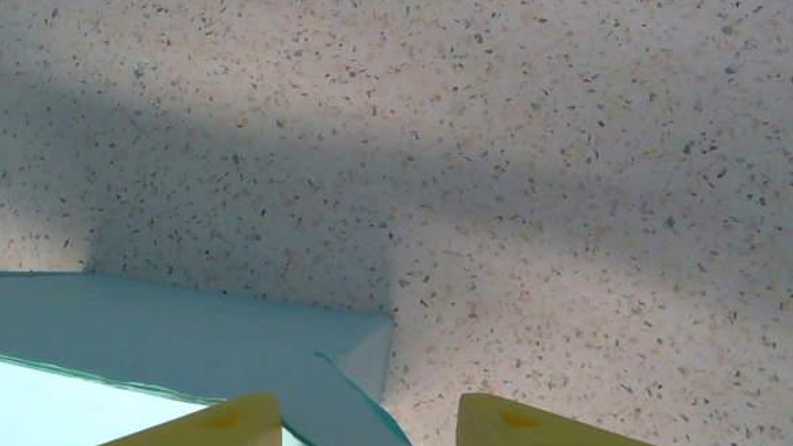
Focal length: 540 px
How far must the jaws travel forward to reach the level of the paper box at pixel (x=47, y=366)? (in cm) Just the number.
3.6

What lateral offset separates the paper box from the gripper's fingertips? (in cm) Just the number. Use signs: + is right.
-8.1

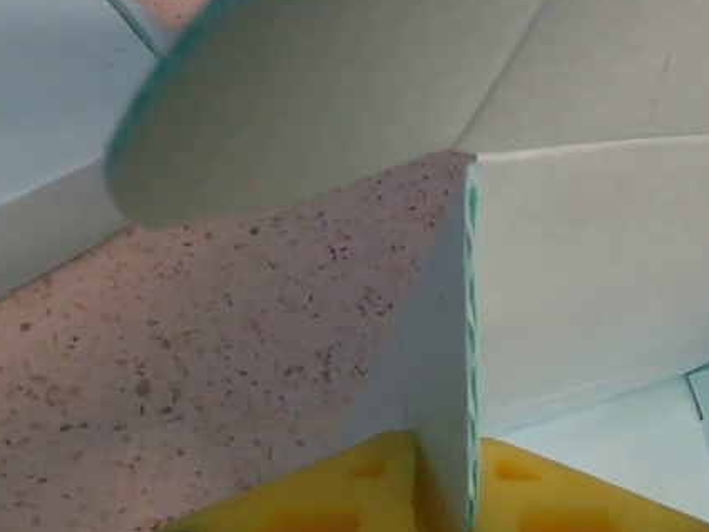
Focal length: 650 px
How far must the jaws travel forward to reach the level of the paper box at pixel (x=27, y=47)? (in cm) Just the number.
12.2

What lateral offset separates the paper box at pixel (x=27, y=47) from the gripper's fingertips? (in cm) Just the number. Positive means right.
-12.2

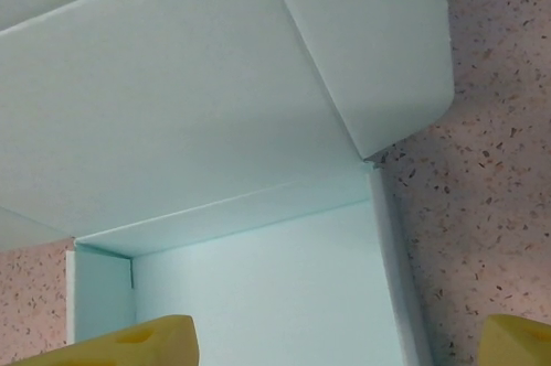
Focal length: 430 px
How far must the jaws travel forward to reach the level of the paper box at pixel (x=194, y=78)? (in cm) Just the number.
5.1

What lateral offset separates the paper box from the gripper's fingertips? (in cm) Just the number. Count right as positive.
-3.9

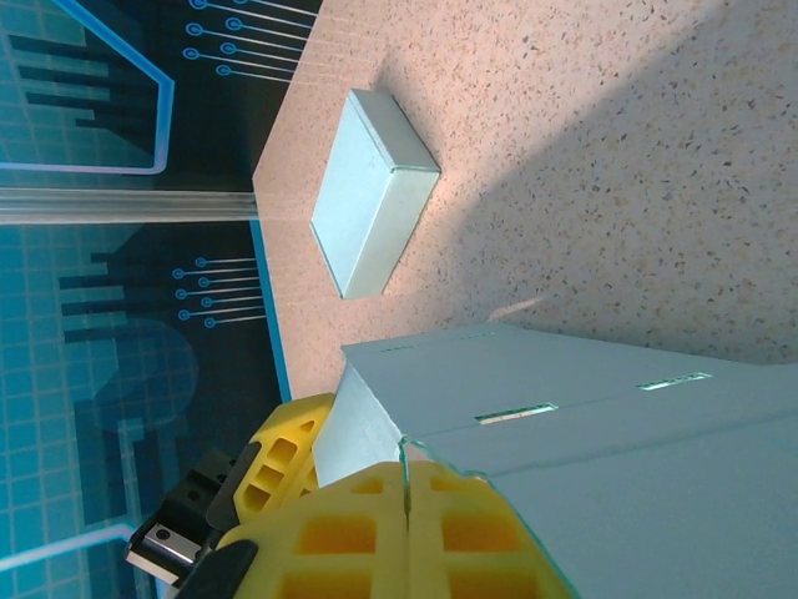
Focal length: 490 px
How far must the jaws travel forward to reach the level of the box at pixel (x=380, y=175)? (in cm) Just the number.
30.4

What lateral offset separates the box at pixel (x=380, y=175) from the gripper's fingertips? (in cm) Just the number. Positive means right.
-1.8

